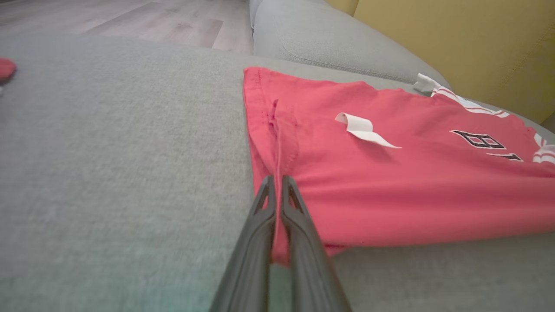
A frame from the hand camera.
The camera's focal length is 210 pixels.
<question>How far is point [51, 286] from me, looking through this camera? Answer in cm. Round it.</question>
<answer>8 cm or so.</answer>
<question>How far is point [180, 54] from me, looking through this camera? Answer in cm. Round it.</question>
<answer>26 cm or so.</answer>
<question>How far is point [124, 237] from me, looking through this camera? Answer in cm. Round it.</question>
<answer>10 cm or so.</answer>
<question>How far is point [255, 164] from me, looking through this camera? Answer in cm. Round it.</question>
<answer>14 cm or so.</answer>
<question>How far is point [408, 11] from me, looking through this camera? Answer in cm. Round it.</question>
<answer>88 cm or so.</answer>
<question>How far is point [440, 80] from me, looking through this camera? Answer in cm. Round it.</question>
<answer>61 cm or so.</answer>
